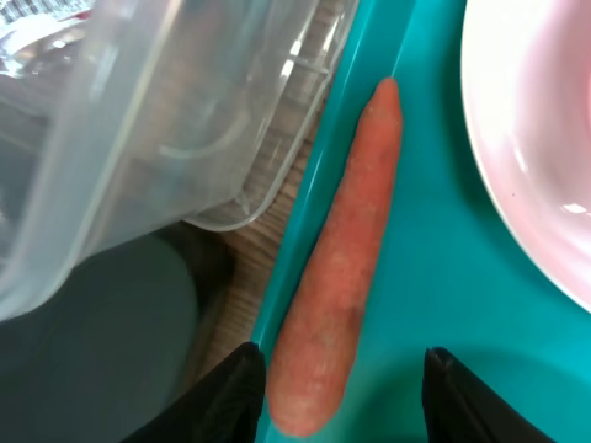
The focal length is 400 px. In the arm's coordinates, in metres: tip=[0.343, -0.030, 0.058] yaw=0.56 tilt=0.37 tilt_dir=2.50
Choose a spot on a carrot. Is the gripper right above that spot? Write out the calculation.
Carrot: pixel (314, 352)
Going straight down, the gripper lands at: (358, 309)
Gap right in the image ≈ -0.014 m
Gap up in the image ≈ -0.013 m
Image right, in the arm's axes = (cos(yaw), sin(yaw)) = (cos(0.56), sin(0.56)) = (0.847, 0.531)
Image up, in the arm's axes = (-sin(yaw), cos(yaw)) = (-0.531, 0.847)
Move = gap right * image right + gap up * image up = -0.014 * (0.847, 0.531) + (-0.013) * (-0.531, 0.847) = (-0.005, -0.018) m
New position = tip + move = (0.343, -0.030) + (-0.005, -0.018) = (0.338, -0.048) m
Distance to move = sqrt((-0.005)^2 + (-0.018)^2) = 0.019 m
Lined up (within 0.02 m)? 0.019 < 0.02, so yes
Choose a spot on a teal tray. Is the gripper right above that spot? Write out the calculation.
Teal tray: pixel (464, 299)
Going straight down, the gripper lands at: (358, 309)
Gap right in the image ≈ 0.037 m
Gap up in the image ≈ -0.001 m
Image right, in the arm's axes = (cos(yaw), sin(yaw)) = (cos(0.56), sin(0.56)) = (0.847, 0.531)
Image up, in the arm's axes = (-sin(yaw), cos(yaw)) = (-0.531, 0.847)
Move = gap right * image right + gap up * image up = 0.037 * (0.847, 0.531) + (-0.001) * (-0.531, 0.847) = (0.032, 0.019) m
New position = tip + move = (0.343, -0.030) + (0.032, 0.019) = (0.375, -0.011) m
Distance to move = sqrt(0.032^2 + 0.019^2) = 0.037 m
Lined up (within 0.02 m)? 0.037 >= 0.02, so no
